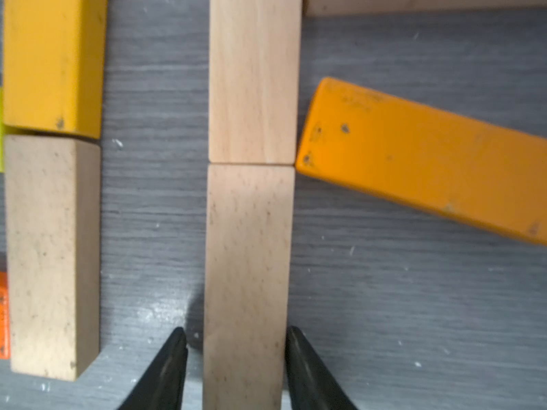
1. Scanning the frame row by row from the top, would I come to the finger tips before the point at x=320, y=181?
no
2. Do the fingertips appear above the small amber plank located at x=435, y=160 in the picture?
no
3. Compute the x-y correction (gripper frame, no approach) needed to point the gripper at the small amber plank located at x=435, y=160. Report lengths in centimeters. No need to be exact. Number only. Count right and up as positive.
6, 7
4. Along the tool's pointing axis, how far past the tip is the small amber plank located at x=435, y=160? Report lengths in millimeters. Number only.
9
